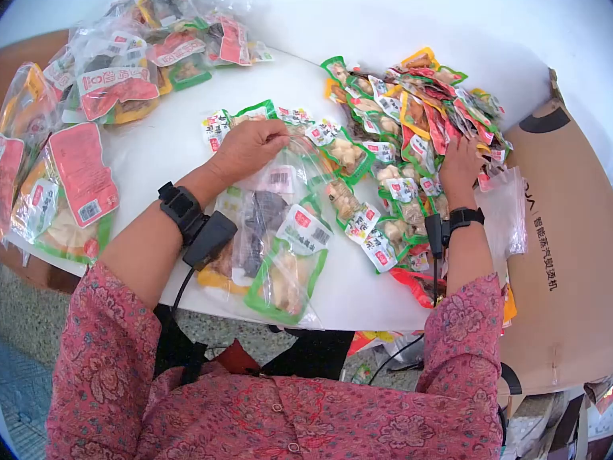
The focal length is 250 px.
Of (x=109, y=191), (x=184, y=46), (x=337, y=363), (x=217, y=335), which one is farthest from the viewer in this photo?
(x=217, y=335)

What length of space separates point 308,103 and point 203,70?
0.218 meters

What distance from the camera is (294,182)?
330 millimetres

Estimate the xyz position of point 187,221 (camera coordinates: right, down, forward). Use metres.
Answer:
(-0.129, -0.009, 0.242)

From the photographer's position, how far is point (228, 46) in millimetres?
367

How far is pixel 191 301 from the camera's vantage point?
9.85 inches

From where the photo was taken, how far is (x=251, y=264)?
0.916 feet

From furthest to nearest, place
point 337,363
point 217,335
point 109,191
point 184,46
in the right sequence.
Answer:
point 217,335, point 337,363, point 184,46, point 109,191

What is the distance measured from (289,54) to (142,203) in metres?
0.488

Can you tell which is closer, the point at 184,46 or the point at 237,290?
the point at 237,290

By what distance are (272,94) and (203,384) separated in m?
0.493

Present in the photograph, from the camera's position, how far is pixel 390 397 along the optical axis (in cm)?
21.2

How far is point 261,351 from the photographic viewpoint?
960 millimetres

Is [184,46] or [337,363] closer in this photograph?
[184,46]

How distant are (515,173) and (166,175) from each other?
2.156ft

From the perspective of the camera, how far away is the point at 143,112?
0.284 meters

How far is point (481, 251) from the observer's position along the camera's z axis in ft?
0.939

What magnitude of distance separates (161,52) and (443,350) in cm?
60.7

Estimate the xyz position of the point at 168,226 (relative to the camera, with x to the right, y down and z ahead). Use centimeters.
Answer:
(-14.1, -0.3, 22.3)

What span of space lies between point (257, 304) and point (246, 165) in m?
0.162

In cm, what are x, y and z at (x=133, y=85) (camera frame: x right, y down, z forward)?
(-26.2, -21.6, 25.1)

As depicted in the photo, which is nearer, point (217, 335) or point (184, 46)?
point (184, 46)

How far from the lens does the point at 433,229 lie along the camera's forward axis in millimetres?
358
